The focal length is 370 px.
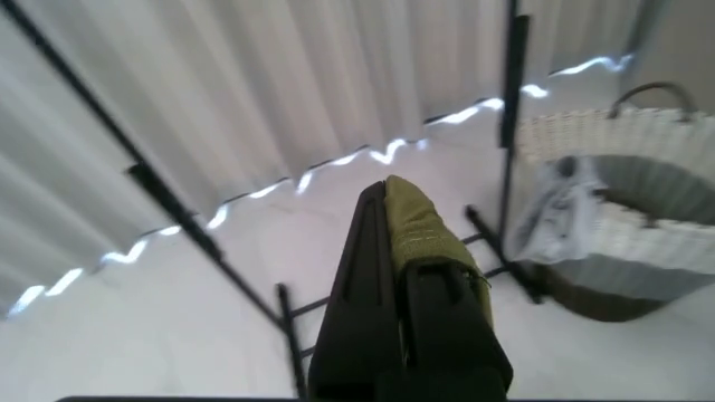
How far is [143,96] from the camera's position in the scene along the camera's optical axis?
3.985ft

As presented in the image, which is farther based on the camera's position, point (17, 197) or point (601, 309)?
point (17, 197)

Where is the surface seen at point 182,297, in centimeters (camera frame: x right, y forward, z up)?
(-64.6, 134.1, -35.9)

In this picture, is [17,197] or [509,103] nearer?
[509,103]

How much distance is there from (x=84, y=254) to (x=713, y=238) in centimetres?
194.2

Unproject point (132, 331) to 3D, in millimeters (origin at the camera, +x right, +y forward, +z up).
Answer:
(-808, 1293, -469)

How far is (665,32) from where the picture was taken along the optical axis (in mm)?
1309

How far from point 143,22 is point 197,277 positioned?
0.891 metres

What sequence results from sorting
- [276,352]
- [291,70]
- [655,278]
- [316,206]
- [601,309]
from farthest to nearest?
[316,206] > [291,70] > [276,352] > [601,309] > [655,278]

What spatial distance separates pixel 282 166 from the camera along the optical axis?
155.6 centimetres

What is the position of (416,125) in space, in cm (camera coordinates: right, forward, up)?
(25.8, 154.9, 32.6)

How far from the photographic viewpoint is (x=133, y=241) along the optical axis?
5.071 feet

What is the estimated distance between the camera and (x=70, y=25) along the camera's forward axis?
3.310ft

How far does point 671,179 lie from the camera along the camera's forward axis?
0.876 m

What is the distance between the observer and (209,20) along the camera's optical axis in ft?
3.642

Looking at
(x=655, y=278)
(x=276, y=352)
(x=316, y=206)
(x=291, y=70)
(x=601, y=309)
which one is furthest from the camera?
(x=316, y=206)

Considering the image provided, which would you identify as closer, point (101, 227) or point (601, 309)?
point (601, 309)

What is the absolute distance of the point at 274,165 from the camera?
156.4 cm

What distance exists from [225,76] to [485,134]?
1079 mm

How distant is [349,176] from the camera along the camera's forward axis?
1.587 meters

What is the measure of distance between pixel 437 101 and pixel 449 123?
0.458 ft

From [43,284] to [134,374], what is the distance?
684 mm

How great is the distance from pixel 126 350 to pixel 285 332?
613 mm
